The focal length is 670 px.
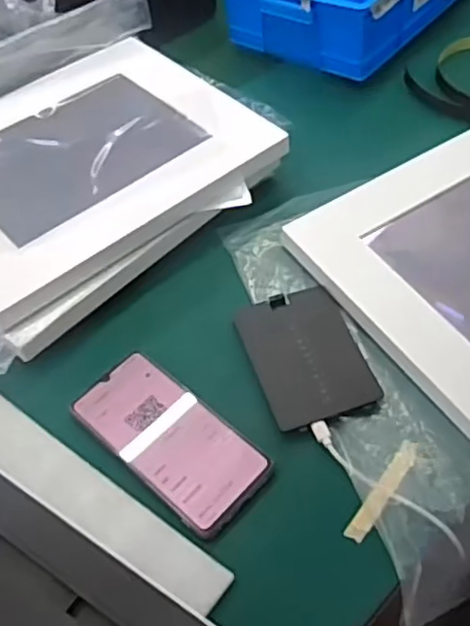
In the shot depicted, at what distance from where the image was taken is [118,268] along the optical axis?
1.827ft

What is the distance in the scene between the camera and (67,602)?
0.401 metres

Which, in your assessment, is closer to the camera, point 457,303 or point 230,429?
point 230,429

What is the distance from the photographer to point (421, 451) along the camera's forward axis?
0.470 m

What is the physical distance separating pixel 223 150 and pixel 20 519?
0.345 metres

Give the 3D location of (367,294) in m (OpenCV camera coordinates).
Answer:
(0.110, -0.015, 0.549)

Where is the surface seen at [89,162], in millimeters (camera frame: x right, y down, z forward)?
(-130, -135, 610)

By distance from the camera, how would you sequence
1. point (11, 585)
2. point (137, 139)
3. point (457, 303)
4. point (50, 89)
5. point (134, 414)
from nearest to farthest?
point (11, 585)
point (134, 414)
point (457, 303)
point (137, 139)
point (50, 89)

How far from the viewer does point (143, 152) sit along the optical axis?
2.006 feet

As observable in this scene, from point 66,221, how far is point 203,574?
30.3cm

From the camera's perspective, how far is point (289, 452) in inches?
18.90

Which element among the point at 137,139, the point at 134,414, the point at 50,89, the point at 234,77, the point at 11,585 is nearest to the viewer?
the point at 11,585

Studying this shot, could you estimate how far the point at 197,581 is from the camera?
0.423m

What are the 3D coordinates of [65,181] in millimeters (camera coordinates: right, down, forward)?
(-147, -114, 593)

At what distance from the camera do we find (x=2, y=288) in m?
0.519

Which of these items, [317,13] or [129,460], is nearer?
[129,460]

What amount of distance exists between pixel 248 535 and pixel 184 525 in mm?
43

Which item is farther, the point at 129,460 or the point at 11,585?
the point at 129,460

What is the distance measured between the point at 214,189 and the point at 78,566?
0.317 m

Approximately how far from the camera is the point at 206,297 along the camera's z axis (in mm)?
572

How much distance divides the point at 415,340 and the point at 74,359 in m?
0.269

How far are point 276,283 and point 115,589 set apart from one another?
279 millimetres

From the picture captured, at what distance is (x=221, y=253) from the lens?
0.597 m
